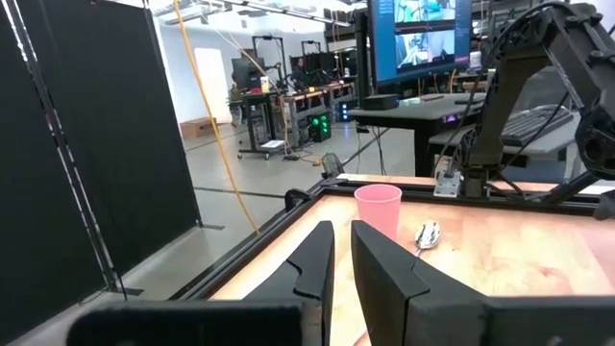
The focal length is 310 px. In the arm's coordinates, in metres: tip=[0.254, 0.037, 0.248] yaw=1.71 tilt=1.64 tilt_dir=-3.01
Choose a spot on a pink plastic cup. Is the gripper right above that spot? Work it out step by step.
Pink plastic cup: at (379, 210)
Spot straight below the gripper: below the picture
Error right in the picture: about 0.091 m
Error up in the picture: about 0.392 m
Picture right, in the arm's axes = (cos(yaw), sin(yaw)) = (cos(1.71), sin(1.71)) = (-0.139, 0.990)
Picture up, in the arm's axes = (-sin(yaw), cos(yaw)) = (-0.990, -0.139)
Move = error right * picture right + error up * picture up = 0.091 * (-0.139, 0.990) + 0.392 * (-0.990, -0.139) = (-0.401, 0.036) m
Goal = tip + move = (0.254, 0.037) + (-0.401, 0.036) = (-0.147, 0.073) m
Distance to move = sqrt((-0.401)^2 + 0.036^2) = 0.403 m
Lined up (within 0.02 m)? 0.403 >= 0.02, so no
